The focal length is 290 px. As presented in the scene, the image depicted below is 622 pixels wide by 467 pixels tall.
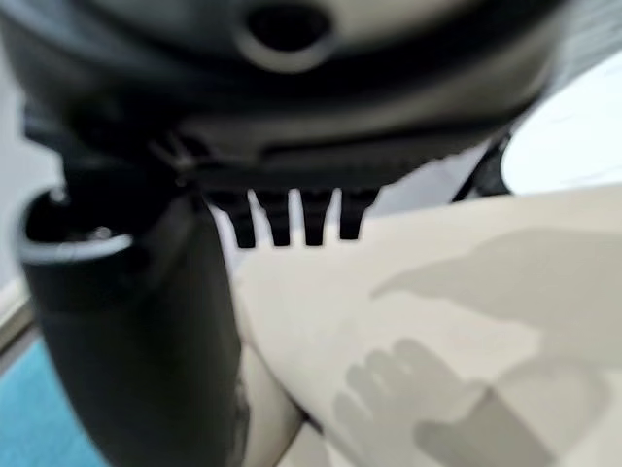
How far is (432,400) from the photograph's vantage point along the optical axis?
0.158 m

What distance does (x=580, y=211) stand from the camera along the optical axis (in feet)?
0.546

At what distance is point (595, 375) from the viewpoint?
0.113 m

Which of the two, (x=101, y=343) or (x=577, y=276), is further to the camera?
(x=577, y=276)

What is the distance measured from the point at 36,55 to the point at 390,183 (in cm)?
7.3

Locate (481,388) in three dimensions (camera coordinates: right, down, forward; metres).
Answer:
(0.083, 0.070, 0.142)

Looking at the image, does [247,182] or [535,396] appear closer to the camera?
[247,182]

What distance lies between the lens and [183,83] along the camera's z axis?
4.5cm

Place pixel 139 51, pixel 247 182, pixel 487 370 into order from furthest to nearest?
pixel 487 370 → pixel 247 182 → pixel 139 51

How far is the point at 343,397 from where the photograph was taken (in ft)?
0.713

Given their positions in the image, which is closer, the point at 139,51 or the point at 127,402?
the point at 139,51

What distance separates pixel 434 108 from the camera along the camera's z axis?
5.1 centimetres

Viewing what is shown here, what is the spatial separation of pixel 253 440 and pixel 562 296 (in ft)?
1.110

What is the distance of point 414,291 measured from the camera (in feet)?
0.720

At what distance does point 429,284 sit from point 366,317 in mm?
58

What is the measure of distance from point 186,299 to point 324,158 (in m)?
0.045

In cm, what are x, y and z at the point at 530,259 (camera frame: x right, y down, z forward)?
(12.5, 0.9, 16.7)

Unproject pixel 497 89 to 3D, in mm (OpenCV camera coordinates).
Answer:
(32, -26, 50)

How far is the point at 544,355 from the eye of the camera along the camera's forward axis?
13.1 centimetres

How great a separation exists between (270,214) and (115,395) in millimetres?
69

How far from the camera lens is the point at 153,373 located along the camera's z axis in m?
0.068

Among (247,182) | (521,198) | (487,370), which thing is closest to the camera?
(247,182)

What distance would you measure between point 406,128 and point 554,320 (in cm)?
13.9
